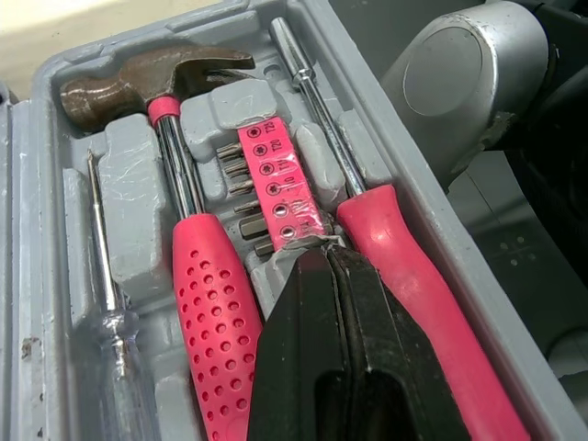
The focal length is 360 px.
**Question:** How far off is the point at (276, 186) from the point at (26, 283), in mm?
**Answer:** Approx. 70 mm

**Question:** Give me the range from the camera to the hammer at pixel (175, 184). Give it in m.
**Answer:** Approx. 0.110 m

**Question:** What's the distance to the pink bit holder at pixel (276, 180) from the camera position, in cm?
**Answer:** Approx. 10.3 cm

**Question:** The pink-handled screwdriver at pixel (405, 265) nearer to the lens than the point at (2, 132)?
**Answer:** Yes

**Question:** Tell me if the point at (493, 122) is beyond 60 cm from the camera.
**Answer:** No

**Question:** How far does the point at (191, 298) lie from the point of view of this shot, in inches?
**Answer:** Approx. 3.6 in

